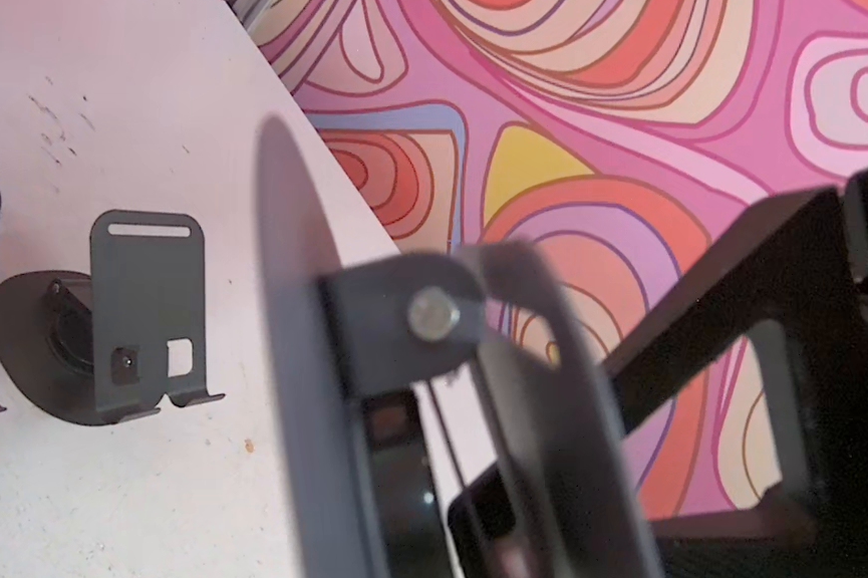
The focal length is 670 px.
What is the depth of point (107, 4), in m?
0.511
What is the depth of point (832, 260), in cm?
11.9
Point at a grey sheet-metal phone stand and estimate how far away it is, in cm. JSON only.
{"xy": [137, 280], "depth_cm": 29.1}
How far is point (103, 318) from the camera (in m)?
0.279
